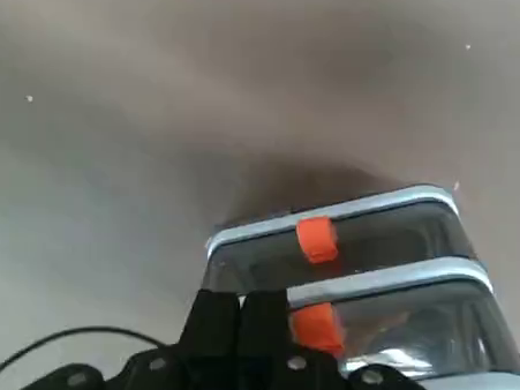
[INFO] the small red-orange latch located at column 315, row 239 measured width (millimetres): 16
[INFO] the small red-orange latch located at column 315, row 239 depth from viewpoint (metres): 0.20
